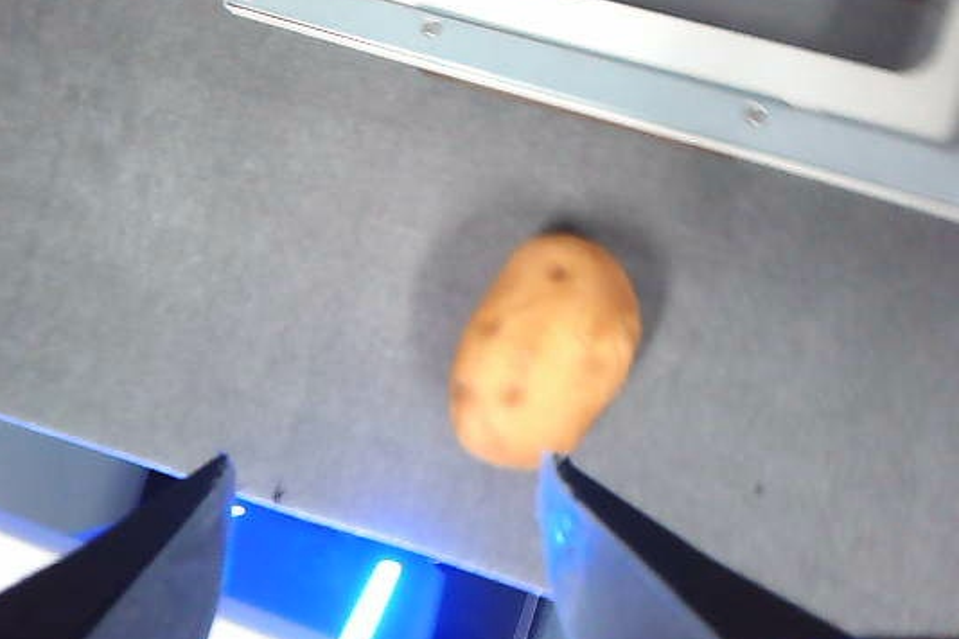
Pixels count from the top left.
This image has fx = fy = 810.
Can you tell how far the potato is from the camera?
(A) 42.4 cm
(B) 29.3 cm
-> (B) 29.3 cm
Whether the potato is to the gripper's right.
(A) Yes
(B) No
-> (A) Yes
